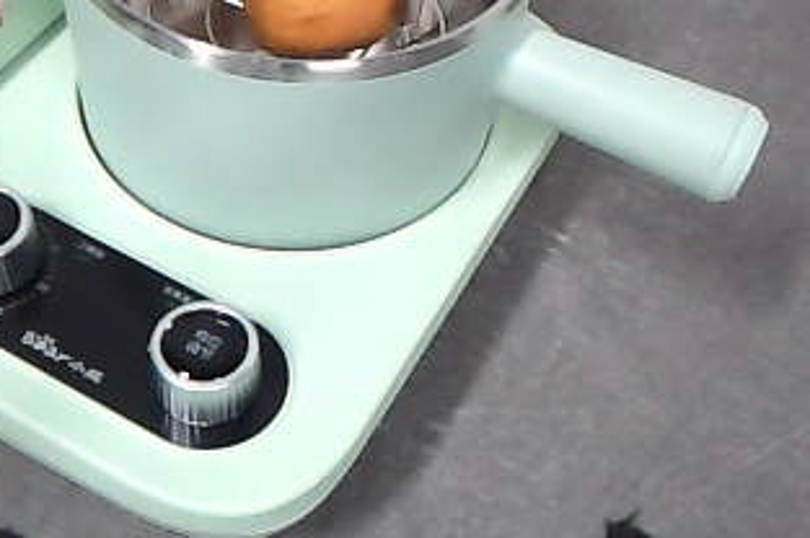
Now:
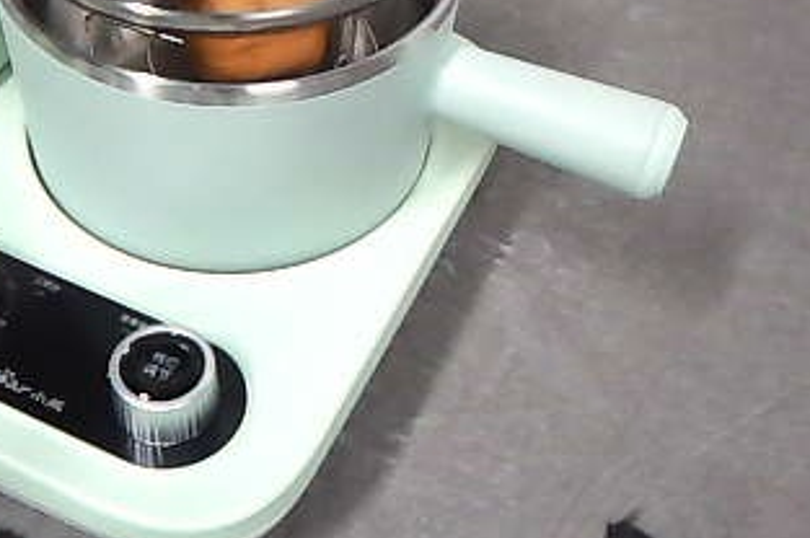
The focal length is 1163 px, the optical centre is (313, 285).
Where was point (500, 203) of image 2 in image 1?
[559, 189]
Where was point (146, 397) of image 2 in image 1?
[186, 375]
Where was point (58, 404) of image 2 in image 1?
[96, 375]
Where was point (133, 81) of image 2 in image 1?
[189, 49]
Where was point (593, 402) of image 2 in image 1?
[642, 403]
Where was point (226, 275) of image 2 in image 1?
[274, 251]
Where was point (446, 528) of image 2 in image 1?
[482, 524]
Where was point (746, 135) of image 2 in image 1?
out of view
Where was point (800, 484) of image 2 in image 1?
out of view
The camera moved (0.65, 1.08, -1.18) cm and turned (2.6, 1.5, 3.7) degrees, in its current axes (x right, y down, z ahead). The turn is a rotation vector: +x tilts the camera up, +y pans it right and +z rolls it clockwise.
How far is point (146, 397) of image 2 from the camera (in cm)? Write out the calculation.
Match in image 1: (186, 375)
Lens distortion: small
With the camera's turn undone = (186, 375) rotated by (-2.6, -1.5, -3.7) degrees = (162, 438)
Disparity in y = 438 − 397 = 41 px
Pixels from centre = 438 − 285 = 153 px
Depth = (focal length × move down − pixels from centre × move ahead) / disparity = (1163 × 1.08 − 153 × (-1.18)) / 41 = (1256.04 − (-180.54)) / 41 = 1436.58 / 41 = 35.0 cm
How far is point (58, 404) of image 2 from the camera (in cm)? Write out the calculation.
Match in image 1: (96, 375)
Lens distortion: small
With the camera's turn undone = (96, 375) rotated by (-2.6, -1.5, -3.7) degrees = (71, 444)
Disparity in y = 444 − 404 = 40 px
Pixels from centre = 444 − 285 = 159 px
Depth = (focal length × move down − pixels from centre × move ahead) / disparity = (1163 × 1.08 − 159 × (-1.18)) / 40 = (1256.04 − (-187.62)) / 40 = 1443.66 / 40 = 36.1 cm
